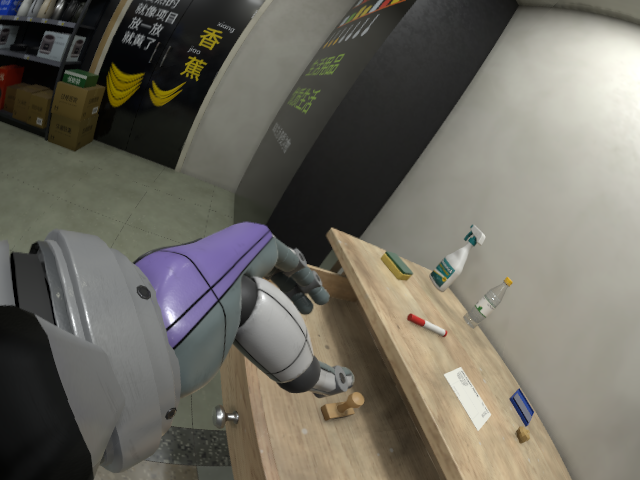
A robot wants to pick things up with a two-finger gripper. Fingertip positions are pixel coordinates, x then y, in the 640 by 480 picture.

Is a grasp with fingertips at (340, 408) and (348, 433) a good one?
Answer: No

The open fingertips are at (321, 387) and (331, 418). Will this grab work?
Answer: No

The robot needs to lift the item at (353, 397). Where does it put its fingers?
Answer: [[344, 393], [354, 416]]

